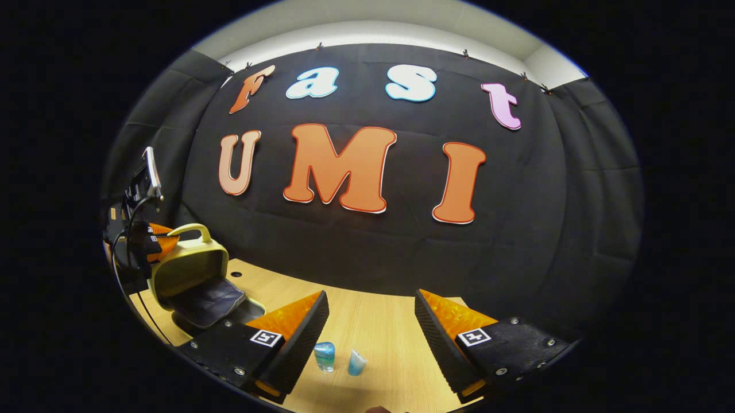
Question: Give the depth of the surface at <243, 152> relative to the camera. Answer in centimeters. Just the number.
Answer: 57.7

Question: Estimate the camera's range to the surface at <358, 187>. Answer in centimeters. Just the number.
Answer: 56.3

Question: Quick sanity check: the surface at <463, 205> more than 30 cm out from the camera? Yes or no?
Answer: Yes

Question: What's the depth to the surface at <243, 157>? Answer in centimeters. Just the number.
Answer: 58.2

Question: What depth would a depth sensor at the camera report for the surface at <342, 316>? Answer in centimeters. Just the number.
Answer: 53.9

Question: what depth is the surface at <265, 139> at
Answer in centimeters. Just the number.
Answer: 56.4

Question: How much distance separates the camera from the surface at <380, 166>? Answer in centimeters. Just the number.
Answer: 53.7

